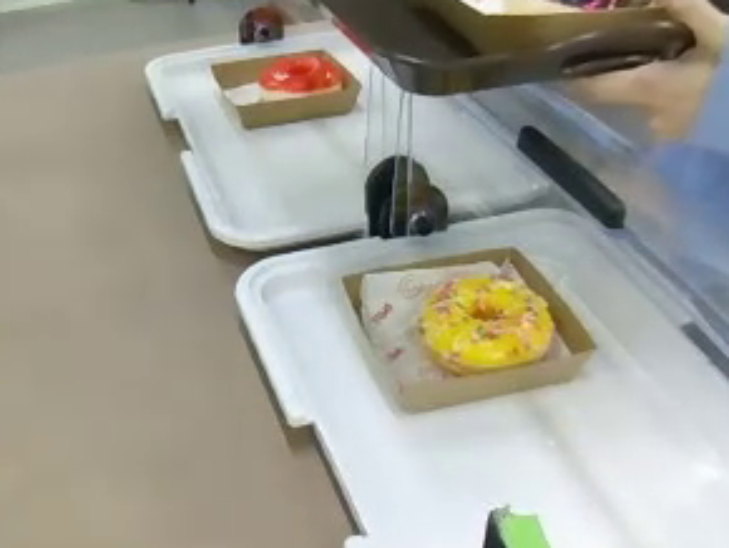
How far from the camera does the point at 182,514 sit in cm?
52.5

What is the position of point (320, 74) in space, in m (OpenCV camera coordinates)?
(-0.045, -0.220, 0.994)

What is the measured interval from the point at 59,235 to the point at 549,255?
42.6cm

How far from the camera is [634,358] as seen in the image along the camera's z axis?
2.111ft

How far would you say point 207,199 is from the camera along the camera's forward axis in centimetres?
78.1

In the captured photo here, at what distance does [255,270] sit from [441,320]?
15.1 cm

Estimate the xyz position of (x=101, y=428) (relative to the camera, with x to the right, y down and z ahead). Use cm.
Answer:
(-17.3, 10.4, 58.3)

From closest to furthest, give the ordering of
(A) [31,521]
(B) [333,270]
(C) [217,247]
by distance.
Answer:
(A) [31,521]
(B) [333,270]
(C) [217,247]

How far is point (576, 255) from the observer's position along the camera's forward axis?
739 millimetres

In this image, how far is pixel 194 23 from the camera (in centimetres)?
368.3

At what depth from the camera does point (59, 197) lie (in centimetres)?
84.0

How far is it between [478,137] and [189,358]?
41.0cm

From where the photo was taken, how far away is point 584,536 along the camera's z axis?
510mm

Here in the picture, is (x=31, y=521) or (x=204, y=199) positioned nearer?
(x=31, y=521)

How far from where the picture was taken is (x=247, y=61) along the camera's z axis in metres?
1.050

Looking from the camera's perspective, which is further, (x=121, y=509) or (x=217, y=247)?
(x=217, y=247)

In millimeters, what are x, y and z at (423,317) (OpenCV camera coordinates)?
(42, 31, 640)

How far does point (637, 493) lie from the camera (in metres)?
0.537

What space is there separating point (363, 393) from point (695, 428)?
0.744ft

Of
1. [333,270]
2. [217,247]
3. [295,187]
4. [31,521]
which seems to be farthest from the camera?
[295,187]

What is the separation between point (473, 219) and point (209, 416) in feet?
0.953

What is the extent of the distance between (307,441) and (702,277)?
0.350 metres

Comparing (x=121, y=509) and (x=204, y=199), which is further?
(x=204, y=199)
